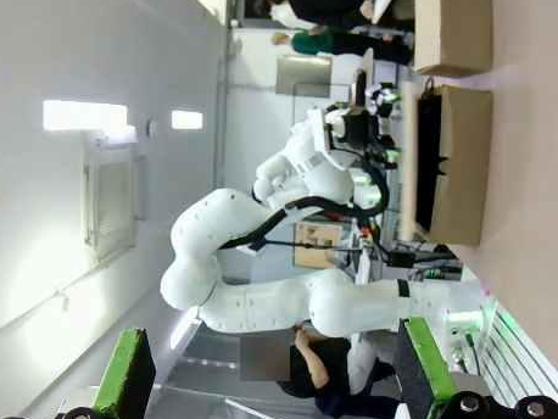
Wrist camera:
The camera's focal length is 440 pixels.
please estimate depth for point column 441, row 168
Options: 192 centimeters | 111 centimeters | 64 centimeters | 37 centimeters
64 centimeters
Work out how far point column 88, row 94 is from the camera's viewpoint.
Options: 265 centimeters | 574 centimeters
265 centimeters
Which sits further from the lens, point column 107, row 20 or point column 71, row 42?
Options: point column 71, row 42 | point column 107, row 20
point column 107, row 20
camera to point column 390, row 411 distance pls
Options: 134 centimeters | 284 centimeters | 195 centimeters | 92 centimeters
284 centimeters
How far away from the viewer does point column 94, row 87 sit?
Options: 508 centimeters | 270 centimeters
270 centimeters
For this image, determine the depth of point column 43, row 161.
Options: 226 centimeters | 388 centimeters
226 centimeters
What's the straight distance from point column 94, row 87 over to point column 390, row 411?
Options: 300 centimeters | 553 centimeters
300 centimeters
